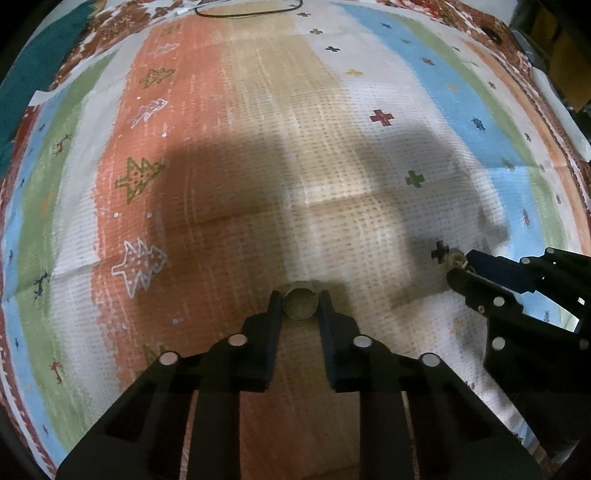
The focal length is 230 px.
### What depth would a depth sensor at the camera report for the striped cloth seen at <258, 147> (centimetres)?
13.8

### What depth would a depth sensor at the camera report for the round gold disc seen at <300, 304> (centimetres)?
11.8

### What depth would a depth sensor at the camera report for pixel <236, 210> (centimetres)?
12.7

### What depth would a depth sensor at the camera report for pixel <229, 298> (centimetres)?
11.6

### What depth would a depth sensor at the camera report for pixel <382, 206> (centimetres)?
13.4

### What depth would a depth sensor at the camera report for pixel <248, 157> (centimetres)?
13.6

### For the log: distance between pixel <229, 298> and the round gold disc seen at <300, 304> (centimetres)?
3.8

